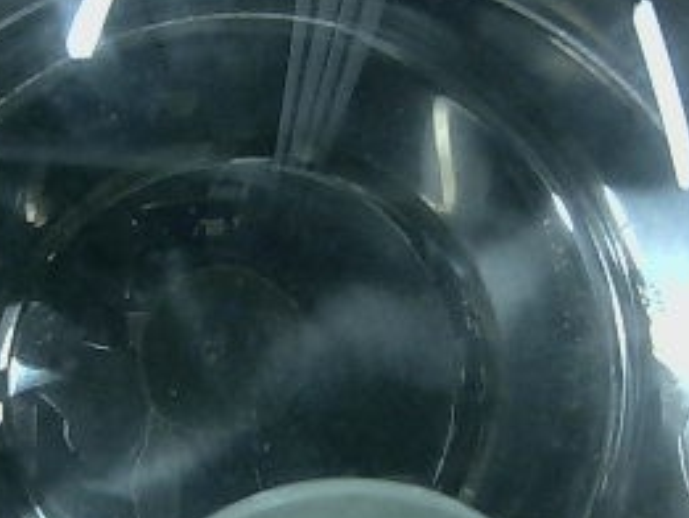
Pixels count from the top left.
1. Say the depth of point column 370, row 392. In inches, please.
11.0 inches
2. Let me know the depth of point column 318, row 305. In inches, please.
10.8 inches
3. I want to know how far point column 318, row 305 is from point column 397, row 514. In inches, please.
3.9 inches
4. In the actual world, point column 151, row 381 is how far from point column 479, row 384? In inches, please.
2.9 inches
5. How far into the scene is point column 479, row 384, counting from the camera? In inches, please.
10.8 inches
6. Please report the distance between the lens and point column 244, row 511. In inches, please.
6.9 inches
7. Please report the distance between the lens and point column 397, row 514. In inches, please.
7.1 inches
